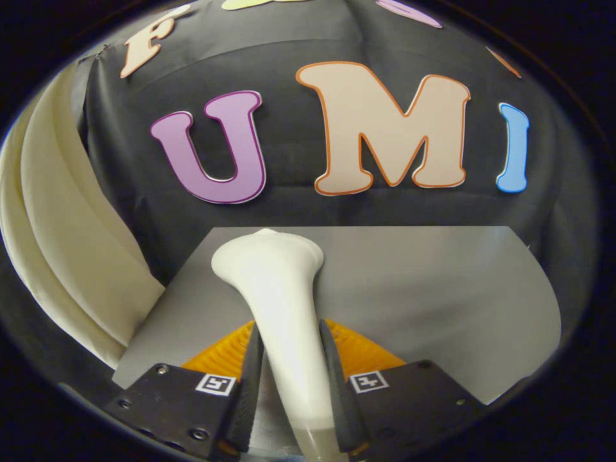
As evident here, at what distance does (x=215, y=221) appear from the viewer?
20.25 inches

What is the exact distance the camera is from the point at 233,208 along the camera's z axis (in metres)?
0.496

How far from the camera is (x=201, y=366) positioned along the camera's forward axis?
0.222 ft

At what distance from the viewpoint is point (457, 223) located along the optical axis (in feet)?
1.576

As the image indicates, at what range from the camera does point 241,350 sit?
0.304 feet

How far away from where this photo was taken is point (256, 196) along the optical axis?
1.561 feet
